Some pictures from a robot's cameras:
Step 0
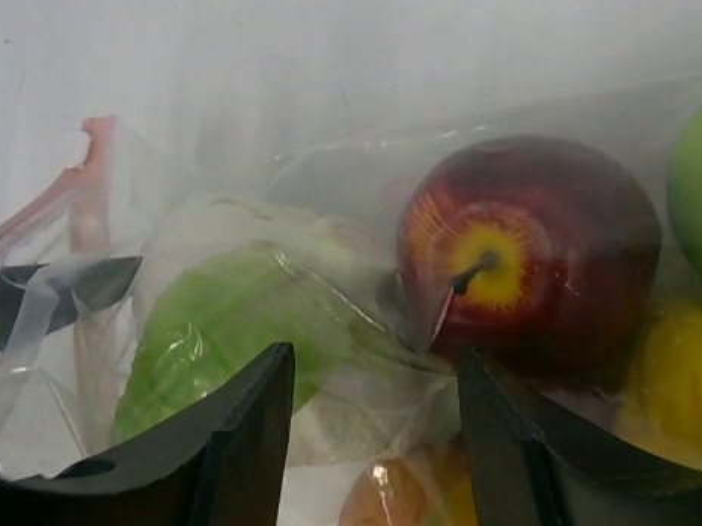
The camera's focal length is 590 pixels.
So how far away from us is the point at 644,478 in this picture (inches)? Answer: Around 2.6 inches.
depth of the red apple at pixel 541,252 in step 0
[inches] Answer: Around 5.7 inches.
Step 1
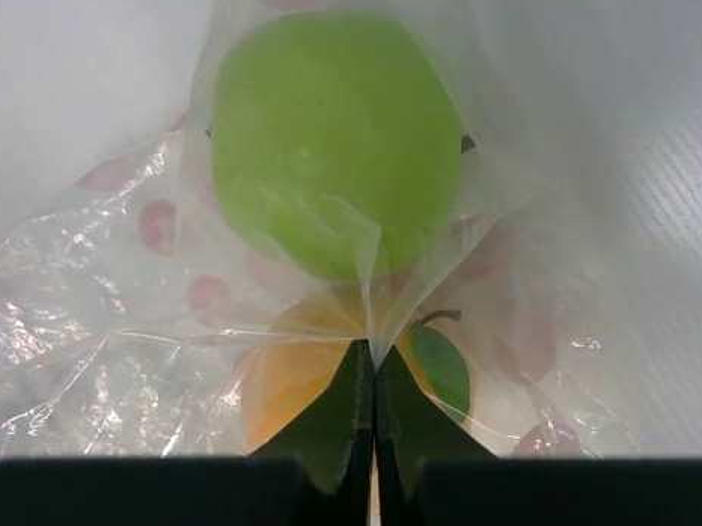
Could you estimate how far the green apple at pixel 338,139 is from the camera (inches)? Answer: Around 6.1 inches.
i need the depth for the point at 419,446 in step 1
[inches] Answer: Around 3.2 inches.
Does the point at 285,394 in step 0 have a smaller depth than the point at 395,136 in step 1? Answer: Yes.
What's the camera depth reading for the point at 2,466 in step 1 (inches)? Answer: Around 1.4 inches.
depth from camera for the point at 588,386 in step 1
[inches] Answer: Around 8.4 inches.
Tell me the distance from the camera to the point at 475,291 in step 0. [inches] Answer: Around 6.0 inches.
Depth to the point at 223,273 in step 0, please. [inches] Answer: Around 6.6 inches.
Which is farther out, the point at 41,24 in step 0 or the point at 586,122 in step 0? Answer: The point at 41,24 in step 0.
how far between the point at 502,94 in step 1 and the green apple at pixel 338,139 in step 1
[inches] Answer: Around 3.0 inches.
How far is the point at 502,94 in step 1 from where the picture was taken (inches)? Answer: Around 7.9 inches.
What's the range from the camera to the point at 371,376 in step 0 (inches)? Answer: Around 6.7 inches.
